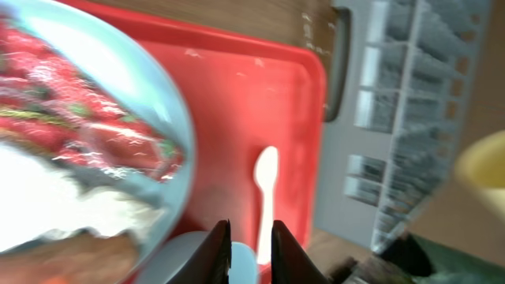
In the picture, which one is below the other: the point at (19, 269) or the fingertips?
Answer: The point at (19, 269).
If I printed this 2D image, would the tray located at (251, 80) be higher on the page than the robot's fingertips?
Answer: Yep.
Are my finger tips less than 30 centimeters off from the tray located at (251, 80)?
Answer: Yep.
